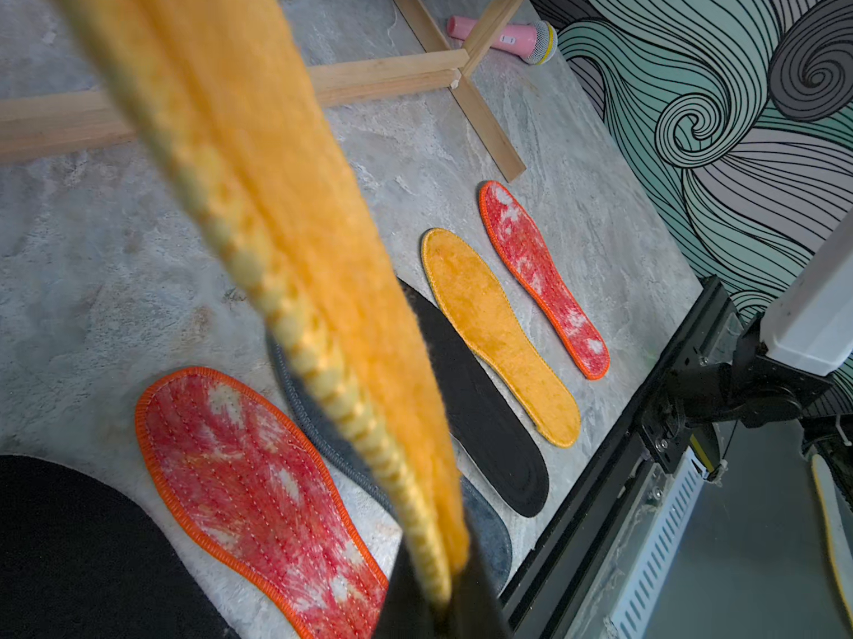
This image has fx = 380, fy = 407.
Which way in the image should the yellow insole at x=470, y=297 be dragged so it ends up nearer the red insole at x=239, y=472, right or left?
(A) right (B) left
B
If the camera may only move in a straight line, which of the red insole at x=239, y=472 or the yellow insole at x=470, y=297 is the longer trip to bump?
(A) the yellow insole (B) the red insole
A
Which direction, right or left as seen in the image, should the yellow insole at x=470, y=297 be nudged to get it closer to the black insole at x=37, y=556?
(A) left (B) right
A
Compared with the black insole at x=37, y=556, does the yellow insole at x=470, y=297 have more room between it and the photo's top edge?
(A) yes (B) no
B
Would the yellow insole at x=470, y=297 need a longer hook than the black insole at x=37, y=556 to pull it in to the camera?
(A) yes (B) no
A
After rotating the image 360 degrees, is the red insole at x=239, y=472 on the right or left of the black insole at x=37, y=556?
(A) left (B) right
B
